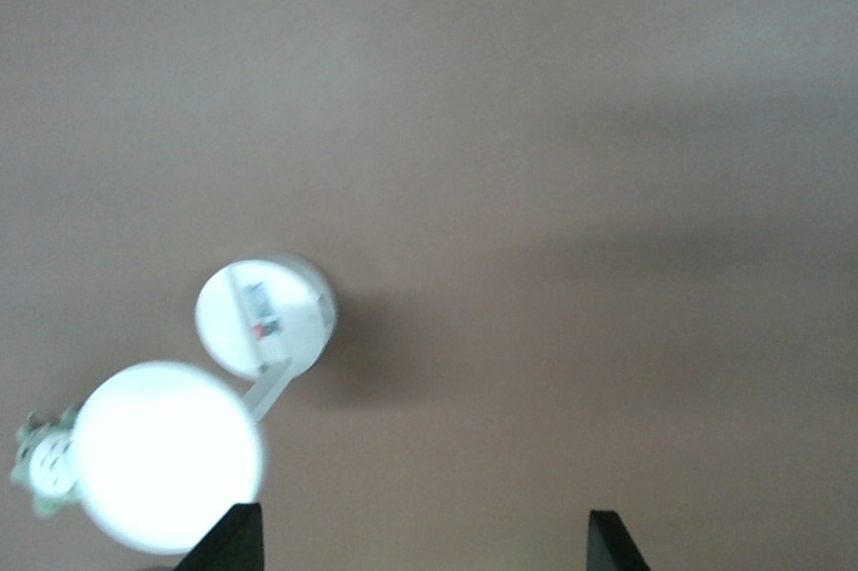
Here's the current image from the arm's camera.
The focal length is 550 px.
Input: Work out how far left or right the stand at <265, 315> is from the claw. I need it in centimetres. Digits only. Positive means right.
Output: -16.7
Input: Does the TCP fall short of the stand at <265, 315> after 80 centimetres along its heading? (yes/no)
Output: No.
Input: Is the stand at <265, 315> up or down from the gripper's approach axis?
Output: up
